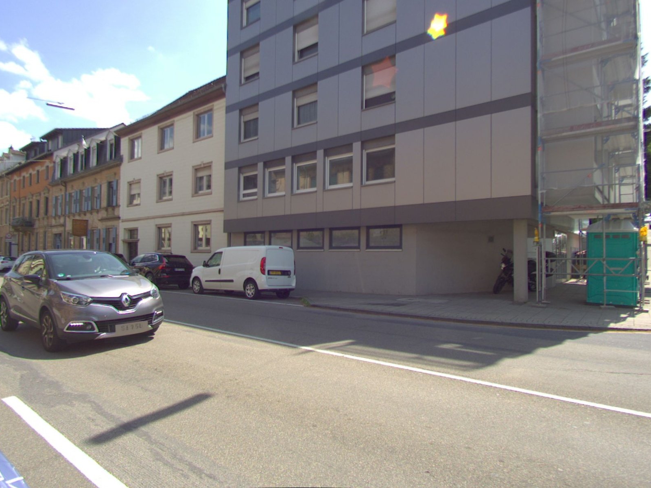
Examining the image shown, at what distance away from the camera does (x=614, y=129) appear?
10.7 meters

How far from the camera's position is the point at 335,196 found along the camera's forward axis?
51.2 ft

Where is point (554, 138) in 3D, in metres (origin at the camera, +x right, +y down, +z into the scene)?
(6.28, -2.81, 11.49)

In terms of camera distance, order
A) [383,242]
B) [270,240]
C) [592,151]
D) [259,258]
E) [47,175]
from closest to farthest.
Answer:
[592,151], [259,258], [383,242], [270,240], [47,175]

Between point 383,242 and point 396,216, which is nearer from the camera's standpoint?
point 396,216

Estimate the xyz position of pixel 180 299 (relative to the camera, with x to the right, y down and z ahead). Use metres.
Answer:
(-4.96, 1.86, 13.62)

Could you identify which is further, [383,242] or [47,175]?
[47,175]

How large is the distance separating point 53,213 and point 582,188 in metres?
40.7

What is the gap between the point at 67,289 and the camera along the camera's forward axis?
20.3 feet

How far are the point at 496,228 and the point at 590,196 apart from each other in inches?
135

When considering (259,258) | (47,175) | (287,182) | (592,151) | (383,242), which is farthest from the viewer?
(47,175)

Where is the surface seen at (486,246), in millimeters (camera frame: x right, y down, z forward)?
(5652, 83, 14583)

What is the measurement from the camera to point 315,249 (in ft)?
55.1

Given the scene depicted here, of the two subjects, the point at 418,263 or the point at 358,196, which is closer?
the point at 418,263

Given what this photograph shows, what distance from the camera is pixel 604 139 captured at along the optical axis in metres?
11.0

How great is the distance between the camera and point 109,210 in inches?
1128

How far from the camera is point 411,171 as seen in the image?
13.7 metres

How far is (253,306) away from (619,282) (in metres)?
9.96

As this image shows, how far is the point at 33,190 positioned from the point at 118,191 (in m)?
20.1

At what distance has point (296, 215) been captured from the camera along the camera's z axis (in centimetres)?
1687

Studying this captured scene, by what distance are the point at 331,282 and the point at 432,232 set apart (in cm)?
440

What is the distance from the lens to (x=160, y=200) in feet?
81.7

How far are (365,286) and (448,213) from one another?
4.17 meters
